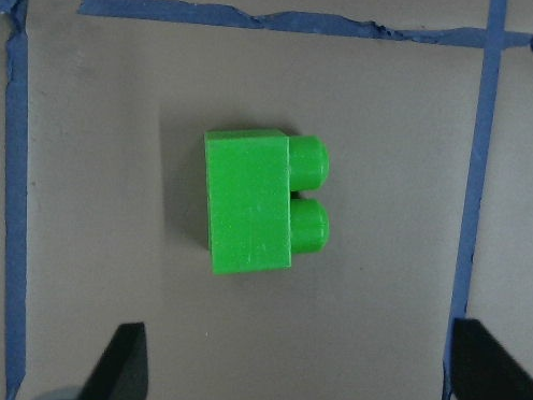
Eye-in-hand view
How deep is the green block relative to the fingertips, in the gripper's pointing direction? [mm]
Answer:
69
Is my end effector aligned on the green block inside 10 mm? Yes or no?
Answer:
No
